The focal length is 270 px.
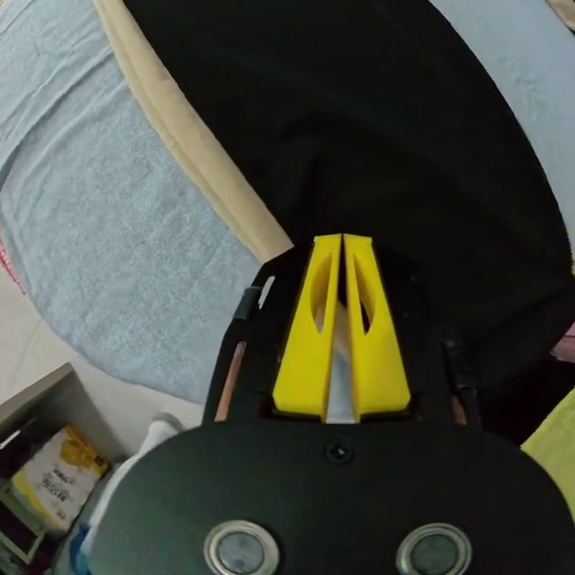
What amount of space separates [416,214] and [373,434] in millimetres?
184

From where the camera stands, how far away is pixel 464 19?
16.5 cm

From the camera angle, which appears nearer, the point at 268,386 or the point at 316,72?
the point at 268,386

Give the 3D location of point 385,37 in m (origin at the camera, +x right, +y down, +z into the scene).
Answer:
(0.080, -0.232, 0.163)

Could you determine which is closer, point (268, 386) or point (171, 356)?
point (268, 386)

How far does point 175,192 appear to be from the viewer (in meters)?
0.185

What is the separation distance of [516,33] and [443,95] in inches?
10.41

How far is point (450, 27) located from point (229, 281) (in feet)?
1.174

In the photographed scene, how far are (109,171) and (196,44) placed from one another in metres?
0.127

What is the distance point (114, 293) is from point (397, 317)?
0.673ft

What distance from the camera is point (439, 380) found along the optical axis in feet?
0.207

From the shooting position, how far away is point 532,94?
18.3 centimetres

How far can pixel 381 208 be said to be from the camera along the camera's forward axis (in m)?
0.186

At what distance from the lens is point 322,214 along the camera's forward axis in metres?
0.185

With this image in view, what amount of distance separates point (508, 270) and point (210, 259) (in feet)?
0.883

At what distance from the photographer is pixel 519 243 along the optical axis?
0.643 feet

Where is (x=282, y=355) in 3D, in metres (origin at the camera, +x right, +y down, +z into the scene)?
(-0.002, 0.020, 0.077)

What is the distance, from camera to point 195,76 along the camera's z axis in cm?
16.4

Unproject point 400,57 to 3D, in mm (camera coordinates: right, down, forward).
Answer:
(95, -208, 167)

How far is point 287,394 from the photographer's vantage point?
0.069 meters
